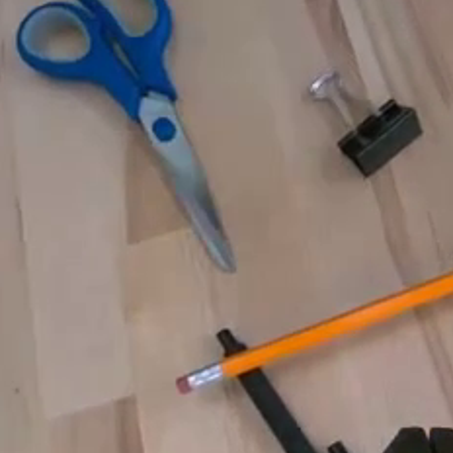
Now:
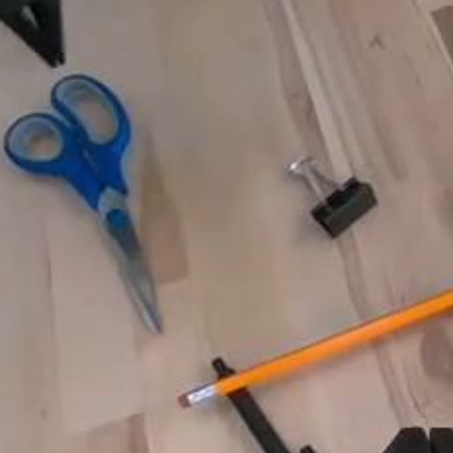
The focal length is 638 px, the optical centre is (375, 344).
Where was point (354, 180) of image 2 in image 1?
[392, 104]
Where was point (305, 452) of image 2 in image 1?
[334, 450]
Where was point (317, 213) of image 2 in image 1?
[346, 146]
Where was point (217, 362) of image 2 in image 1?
[224, 335]
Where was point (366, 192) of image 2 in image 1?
[407, 119]
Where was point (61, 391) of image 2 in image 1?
[37, 366]
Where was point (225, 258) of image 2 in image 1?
[232, 202]
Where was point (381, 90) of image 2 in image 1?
out of view
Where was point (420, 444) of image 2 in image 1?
on the gripper
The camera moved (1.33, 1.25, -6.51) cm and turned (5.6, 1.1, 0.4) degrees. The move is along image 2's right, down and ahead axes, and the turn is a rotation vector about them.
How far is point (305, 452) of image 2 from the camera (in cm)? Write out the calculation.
Same point in image 1: (334, 450)
Lens distortion: small
With the camera's turn undone = (334, 450) rotated by (-5.6, -1.1, -0.4) degrees = (322, 516)
Parallax in y = 516 - 452 = 64 px
Pixels from centre = 516 - 344 = 172 px
Depth = (focal length * move down - pixels from centre * move ahead) / parallax = (638 * 1.25 - 172 * (-6.51)) / 64 = (797.5 - (-1119.72)) / 64 = 1917.22 / 64 = 30.0 cm
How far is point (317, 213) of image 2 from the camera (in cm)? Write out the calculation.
Same point in image 1: (346, 146)
Lens distortion: small
With the camera's turn undone = (346, 146) rotated by (-5.6, -1.1, -0.4) degrees = (333, 213)
Parallax in x = 333 - 317 = 16 px
Pixels from centre = 333 - 375 = -42 px
Depth = (focal length * move right - pixels from centre * move ahead) / parallax = (638 * 1.33 - (-42) * (-6.51)) / 16 = (848.54 - 273.42) / 16 = 575.12 / 16 = 35.9 cm
